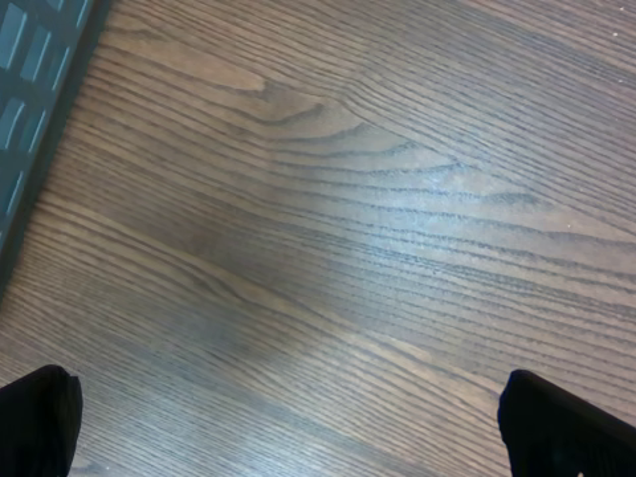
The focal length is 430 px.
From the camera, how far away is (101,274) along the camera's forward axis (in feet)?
0.902

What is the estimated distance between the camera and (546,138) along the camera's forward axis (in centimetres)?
28.1

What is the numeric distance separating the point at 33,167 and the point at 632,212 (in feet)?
1.207

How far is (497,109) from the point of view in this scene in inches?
10.96

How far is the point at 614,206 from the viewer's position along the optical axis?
28.6 cm

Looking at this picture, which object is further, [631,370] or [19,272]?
[631,370]

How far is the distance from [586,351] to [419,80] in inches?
8.07

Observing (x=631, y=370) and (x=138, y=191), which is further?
(x=631, y=370)

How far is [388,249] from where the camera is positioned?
281 mm

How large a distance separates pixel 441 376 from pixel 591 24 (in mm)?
239

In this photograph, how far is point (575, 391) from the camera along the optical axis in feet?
0.960

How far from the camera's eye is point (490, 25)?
10.82 inches

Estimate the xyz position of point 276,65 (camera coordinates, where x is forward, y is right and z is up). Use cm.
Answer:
(27.1, -2.7, 10.9)

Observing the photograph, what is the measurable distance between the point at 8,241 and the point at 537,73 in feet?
1.122

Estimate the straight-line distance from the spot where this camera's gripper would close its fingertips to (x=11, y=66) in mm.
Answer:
189

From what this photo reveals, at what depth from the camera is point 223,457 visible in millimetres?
287

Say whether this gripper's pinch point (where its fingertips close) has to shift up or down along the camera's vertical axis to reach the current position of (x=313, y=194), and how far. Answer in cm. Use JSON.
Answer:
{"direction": "up", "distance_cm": 6.2}

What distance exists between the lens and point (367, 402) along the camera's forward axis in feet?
0.944

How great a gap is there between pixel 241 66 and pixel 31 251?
0.609ft

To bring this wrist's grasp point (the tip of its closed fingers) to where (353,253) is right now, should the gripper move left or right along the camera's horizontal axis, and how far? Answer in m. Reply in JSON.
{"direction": "right", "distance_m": 0.031}

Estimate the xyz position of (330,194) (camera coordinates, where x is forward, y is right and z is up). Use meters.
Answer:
(0.277, 0.007, 0.028)

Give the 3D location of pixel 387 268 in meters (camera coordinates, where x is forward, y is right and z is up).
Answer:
(0.282, 0.044, -0.019)

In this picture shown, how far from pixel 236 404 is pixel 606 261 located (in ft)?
0.841

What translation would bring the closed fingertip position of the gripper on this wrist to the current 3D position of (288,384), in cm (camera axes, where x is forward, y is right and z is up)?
(19.0, -1.1, -6.3)
